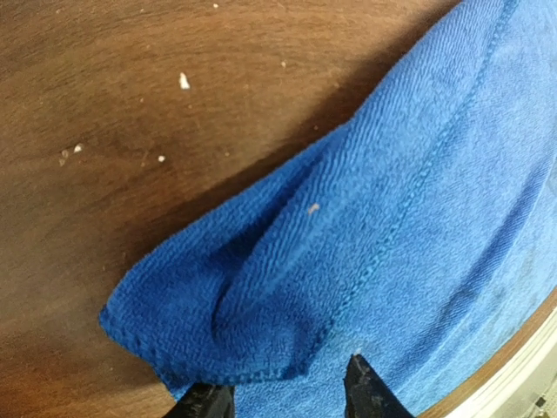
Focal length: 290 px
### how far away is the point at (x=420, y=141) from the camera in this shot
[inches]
3.6 inches

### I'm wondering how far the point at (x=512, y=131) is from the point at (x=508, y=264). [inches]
3.3 inches

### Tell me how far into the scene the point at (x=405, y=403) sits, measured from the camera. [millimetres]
153 millimetres

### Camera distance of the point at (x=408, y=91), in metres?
0.082 metres

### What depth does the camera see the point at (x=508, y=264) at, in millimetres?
150 millimetres

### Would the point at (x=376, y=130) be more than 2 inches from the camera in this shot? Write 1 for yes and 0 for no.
1

